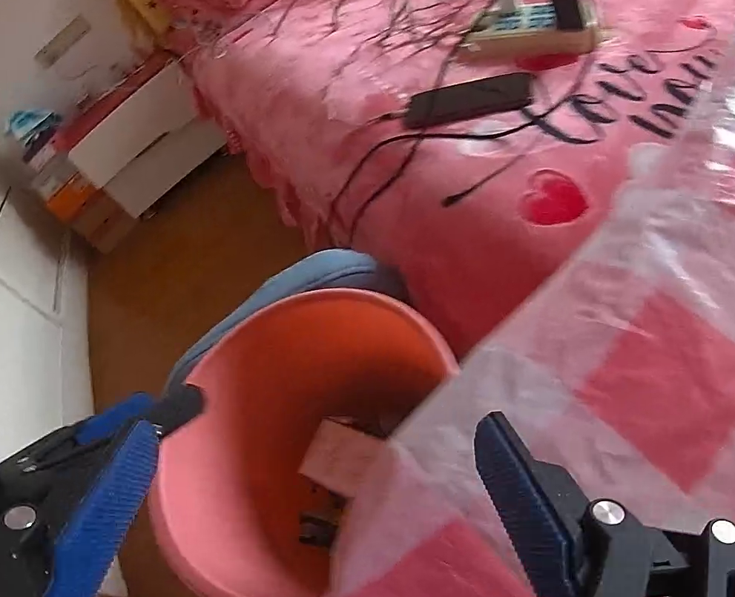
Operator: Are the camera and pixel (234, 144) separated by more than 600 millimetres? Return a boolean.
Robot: True
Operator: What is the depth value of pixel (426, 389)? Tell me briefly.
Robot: About 358 millimetres.
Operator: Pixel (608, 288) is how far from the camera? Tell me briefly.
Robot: That's 163 millimetres.
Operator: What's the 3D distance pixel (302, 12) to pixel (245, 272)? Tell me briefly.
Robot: Somewhere around 714 millimetres.
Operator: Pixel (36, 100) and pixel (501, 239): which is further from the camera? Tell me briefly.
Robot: My answer is pixel (36, 100).
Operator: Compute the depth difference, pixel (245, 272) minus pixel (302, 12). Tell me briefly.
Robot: I'd say 294 millimetres.
